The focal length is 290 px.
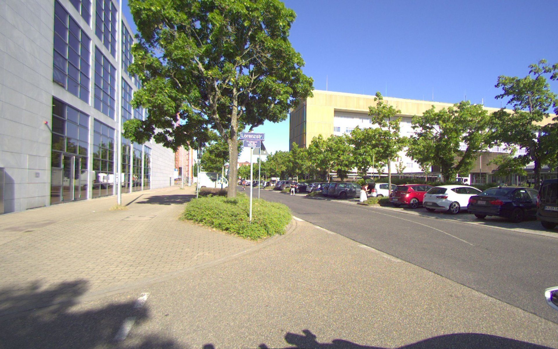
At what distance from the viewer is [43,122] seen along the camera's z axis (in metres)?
13.5

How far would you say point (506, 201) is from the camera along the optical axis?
11991 millimetres

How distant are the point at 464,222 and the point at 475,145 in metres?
17.5

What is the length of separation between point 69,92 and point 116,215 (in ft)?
34.4

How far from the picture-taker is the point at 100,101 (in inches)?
813

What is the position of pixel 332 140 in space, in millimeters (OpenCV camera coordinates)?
(5690, -3842, 31909)

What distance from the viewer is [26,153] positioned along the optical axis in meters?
12.3

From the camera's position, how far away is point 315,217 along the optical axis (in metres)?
11.7

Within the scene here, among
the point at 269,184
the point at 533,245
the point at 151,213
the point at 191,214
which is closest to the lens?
the point at 533,245

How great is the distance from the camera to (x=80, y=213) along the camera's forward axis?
10.2 metres

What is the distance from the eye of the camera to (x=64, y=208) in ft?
40.5

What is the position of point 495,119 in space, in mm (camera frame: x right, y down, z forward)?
(16008, -4073, 21392)

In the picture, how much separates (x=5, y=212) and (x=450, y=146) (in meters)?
30.2

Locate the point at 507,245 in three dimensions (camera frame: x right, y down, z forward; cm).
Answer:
(564, 166, 714)

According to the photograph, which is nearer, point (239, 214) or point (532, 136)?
point (239, 214)

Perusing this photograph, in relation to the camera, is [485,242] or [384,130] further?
[384,130]

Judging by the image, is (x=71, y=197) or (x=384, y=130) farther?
(x=384, y=130)

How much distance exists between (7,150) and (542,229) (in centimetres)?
1993

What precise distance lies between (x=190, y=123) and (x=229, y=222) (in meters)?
6.41

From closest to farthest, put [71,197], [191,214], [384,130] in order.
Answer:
[191,214] → [71,197] → [384,130]

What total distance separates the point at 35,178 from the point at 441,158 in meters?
30.4

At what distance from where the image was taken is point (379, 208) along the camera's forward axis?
16.0 metres

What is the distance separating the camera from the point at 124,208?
12.3 m
